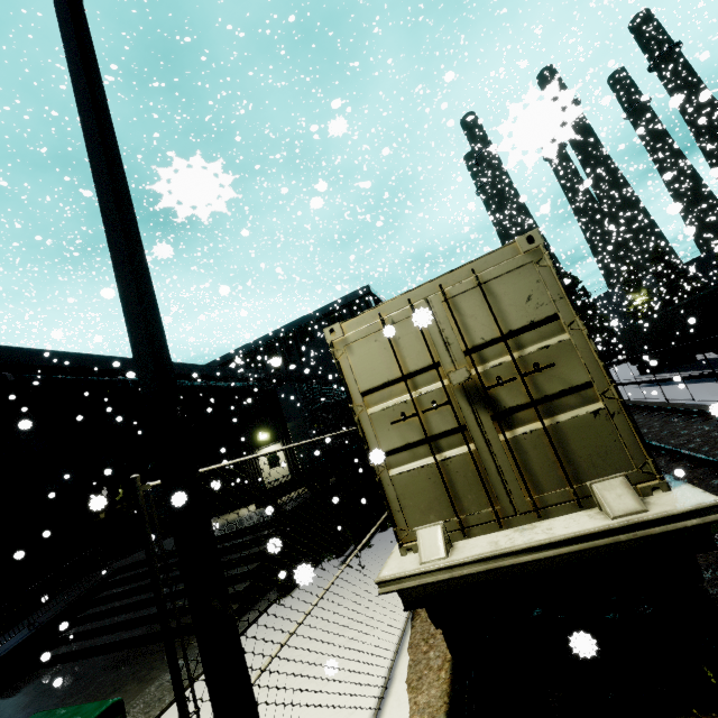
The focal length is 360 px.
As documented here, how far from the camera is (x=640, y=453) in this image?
3.21m

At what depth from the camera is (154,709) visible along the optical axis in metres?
5.62

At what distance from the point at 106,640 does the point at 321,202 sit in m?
12.0

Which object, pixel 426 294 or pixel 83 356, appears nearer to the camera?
pixel 426 294

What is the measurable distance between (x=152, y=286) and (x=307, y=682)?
5.62 m

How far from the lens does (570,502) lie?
336 centimetres

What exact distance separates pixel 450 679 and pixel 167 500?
3.84 m

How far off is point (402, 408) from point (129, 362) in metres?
19.3

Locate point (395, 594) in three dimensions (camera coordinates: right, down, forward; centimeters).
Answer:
(68, 440, 671)

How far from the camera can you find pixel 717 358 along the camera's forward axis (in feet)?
70.6

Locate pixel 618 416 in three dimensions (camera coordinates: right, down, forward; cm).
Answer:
(238, 53, 329)

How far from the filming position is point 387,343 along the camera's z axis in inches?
161

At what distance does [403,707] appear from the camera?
13.0 ft

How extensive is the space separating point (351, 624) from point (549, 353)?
18.7 ft

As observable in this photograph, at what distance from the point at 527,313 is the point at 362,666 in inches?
202

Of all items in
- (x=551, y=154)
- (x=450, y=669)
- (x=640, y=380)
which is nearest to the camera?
(x=551, y=154)

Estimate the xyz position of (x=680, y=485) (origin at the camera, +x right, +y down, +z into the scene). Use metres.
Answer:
(2.80, 1.10, 3.12)

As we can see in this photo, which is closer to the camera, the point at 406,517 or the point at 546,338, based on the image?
the point at 546,338

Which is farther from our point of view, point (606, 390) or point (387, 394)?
point (387, 394)

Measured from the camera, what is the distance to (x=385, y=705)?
409 cm

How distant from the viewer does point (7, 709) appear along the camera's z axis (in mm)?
7621

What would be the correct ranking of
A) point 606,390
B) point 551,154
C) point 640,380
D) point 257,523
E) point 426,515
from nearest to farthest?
point 551,154 < point 606,390 < point 426,515 < point 257,523 < point 640,380

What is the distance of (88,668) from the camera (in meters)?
8.33
